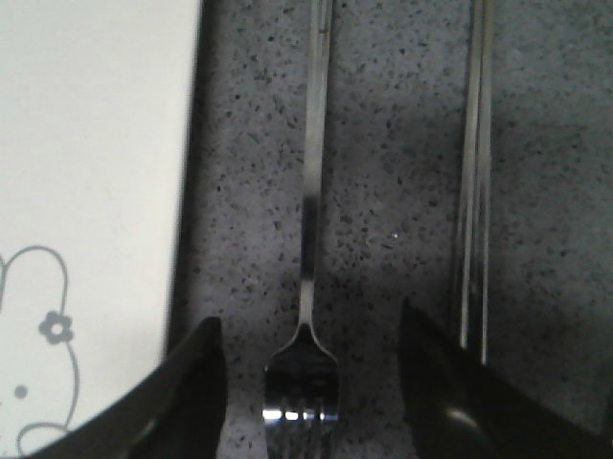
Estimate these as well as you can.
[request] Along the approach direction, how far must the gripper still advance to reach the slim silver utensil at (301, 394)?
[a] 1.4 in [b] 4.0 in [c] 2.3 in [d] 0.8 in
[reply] d
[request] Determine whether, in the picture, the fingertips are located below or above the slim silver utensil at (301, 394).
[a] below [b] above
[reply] b
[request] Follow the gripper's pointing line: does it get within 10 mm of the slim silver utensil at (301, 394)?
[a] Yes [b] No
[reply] b
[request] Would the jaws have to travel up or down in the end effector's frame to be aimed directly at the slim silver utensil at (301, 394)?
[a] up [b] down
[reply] b
